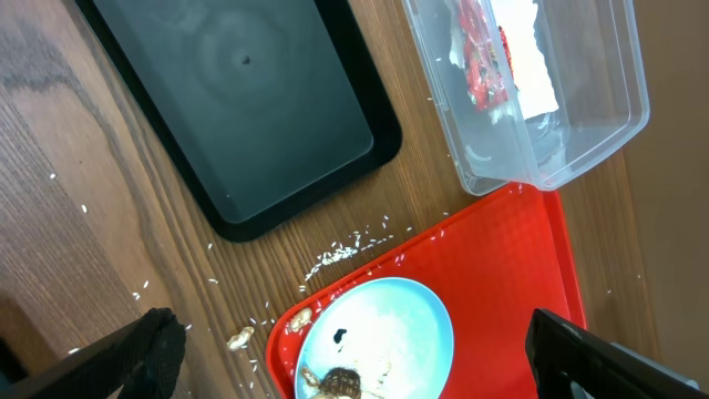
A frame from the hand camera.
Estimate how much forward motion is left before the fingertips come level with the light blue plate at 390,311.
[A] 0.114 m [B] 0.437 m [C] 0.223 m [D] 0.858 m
[C] 0.223 m
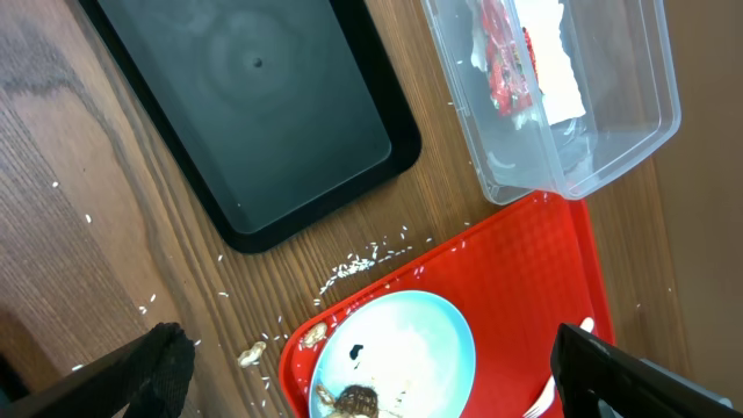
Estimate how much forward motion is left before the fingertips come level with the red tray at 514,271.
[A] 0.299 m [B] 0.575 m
[A] 0.299 m
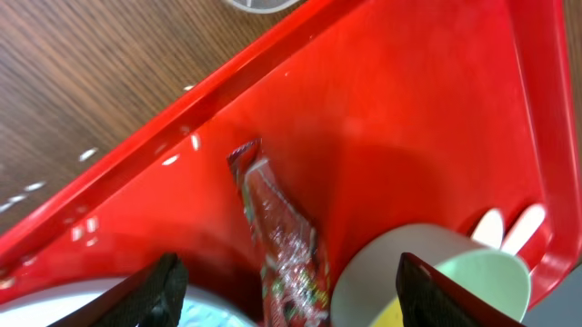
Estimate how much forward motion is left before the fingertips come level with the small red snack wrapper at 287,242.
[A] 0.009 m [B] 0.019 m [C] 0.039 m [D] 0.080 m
[C] 0.039 m
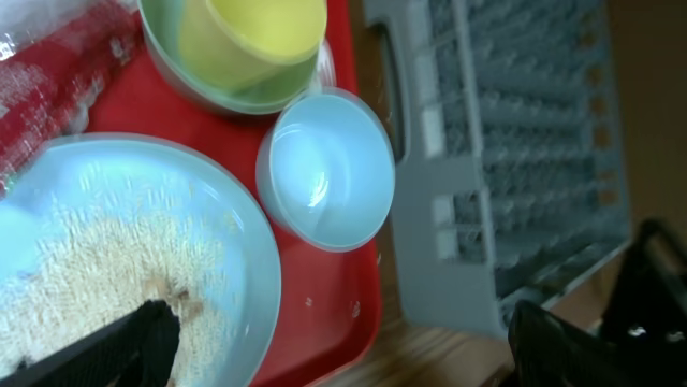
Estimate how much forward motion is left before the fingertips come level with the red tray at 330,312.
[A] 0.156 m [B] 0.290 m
[A] 0.156 m
